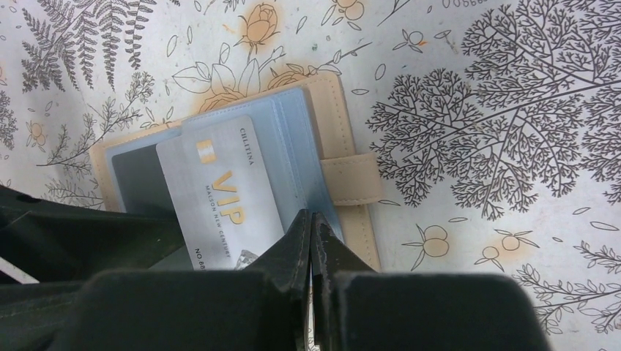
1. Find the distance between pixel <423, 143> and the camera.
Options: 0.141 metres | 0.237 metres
0.141 metres
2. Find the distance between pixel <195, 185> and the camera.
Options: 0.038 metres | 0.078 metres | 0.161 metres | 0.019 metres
0.161 metres
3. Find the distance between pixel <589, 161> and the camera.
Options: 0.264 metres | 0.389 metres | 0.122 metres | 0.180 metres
0.122 metres
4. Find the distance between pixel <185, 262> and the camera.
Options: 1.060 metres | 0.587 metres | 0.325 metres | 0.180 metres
0.180 metres
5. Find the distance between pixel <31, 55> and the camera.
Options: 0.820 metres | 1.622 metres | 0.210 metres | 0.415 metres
0.210 metres
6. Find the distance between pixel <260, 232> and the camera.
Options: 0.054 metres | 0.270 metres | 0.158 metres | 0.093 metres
0.158 metres
